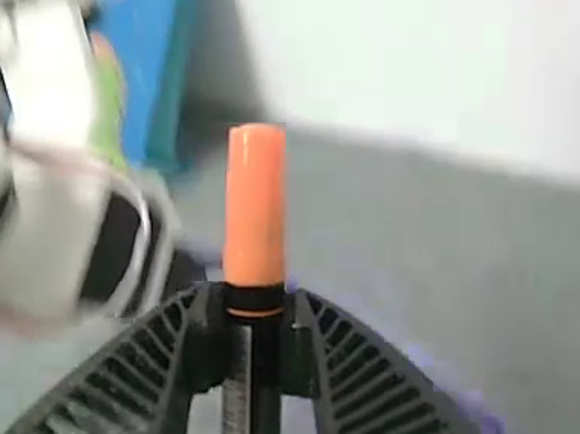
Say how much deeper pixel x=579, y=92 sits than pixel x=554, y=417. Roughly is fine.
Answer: 0.09 m more distance.
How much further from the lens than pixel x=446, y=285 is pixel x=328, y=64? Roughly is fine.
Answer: Approximately 0.13 m.
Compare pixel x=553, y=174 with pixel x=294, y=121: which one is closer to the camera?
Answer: Pixel x=553, y=174 is the nearer one.
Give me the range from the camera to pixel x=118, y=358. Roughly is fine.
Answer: Roughly 0.10 m.
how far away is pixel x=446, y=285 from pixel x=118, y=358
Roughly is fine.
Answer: Straight line: 0.40 m.
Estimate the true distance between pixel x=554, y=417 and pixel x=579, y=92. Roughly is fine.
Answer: They're about 0.23 m apart.
